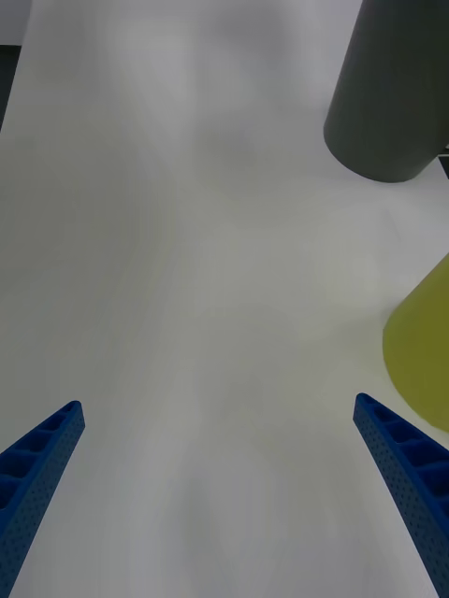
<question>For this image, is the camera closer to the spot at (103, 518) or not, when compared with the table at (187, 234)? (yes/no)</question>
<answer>Yes.</answer>
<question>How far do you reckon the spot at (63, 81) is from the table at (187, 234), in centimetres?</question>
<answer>29.1 centimetres.</answer>
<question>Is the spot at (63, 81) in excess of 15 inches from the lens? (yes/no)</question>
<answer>Yes.</answer>
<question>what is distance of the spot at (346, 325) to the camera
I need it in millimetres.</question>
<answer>391 millimetres.</answer>
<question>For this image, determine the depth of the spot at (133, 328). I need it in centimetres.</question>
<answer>35.8 centimetres.</answer>
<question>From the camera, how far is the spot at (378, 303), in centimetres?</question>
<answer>40.7 centimetres.</answer>
